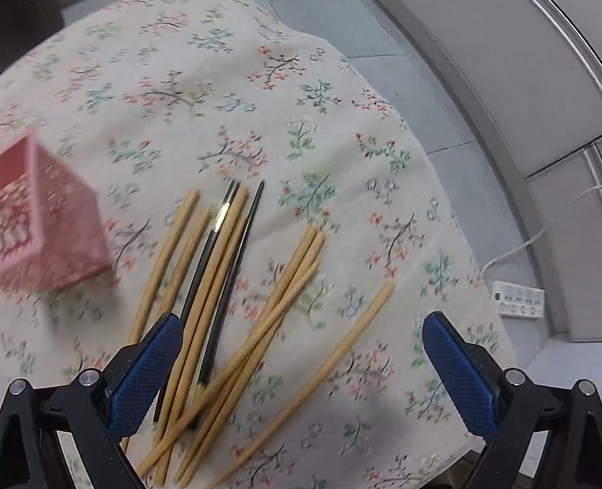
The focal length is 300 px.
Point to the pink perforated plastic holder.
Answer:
[26,227]

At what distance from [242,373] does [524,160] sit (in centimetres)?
67.4

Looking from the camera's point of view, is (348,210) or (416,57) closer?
(348,210)

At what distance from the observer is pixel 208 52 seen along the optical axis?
0.233 m

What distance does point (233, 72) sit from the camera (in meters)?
0.239

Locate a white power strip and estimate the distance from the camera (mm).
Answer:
(519, 299), 523 mm

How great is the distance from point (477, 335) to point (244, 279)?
0.214 metres

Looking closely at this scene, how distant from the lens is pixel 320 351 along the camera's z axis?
209 mm

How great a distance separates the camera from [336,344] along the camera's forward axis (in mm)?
212

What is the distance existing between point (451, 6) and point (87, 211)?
2.615 ft

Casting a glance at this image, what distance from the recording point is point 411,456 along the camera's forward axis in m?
0.200

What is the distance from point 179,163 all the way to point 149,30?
186 mm

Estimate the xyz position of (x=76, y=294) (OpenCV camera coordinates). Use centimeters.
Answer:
(-18.0, 4.2, 18.5)

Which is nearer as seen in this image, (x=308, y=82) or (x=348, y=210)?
(x=348, y=210)

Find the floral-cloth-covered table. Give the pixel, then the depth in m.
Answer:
(218,79), 0.235 m

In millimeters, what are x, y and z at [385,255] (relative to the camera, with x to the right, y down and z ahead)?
(68, 9, 233)

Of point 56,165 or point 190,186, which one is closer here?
point 56,165

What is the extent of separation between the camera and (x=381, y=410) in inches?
8.14

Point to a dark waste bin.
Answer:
[21,11]

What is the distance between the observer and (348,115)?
253 millimetres

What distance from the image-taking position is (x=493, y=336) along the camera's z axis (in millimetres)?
236
